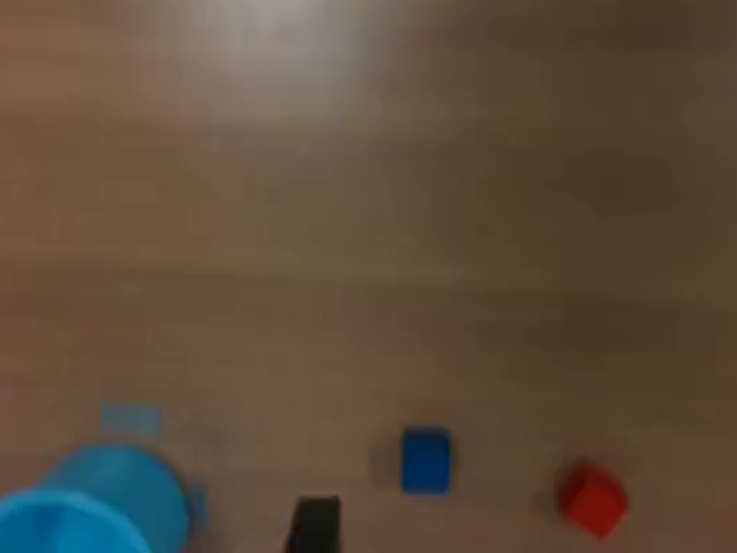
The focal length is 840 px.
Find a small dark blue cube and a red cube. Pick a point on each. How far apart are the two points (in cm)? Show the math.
Small dark blue cube: pixel (426, 474), depth ≈ 43.3 cm
Red cube: pixel (593, 498), depth ≈ 43.3 cm
Difference in the image plane ≈ 8.7 cm
Depth difference = 43.3 − 43.3 = 0.0 cm
Total distance = √(difference in the image plane² + depth difference²) = √(8.7² + 0.0²) = 8.7 cm
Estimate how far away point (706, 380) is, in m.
0.445
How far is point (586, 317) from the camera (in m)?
0.441
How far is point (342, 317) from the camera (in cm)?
44.6
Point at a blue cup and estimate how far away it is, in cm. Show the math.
Position in the image: (111, 498)
Edge pixels: (3, 499), (184, 499)
Span in the image = 184 − 3 = 181 px
True span ≈ 9.4 cm
Distance = focal length × true span / span in the image = 840 × 9.4 / 181 = 43.6 cm
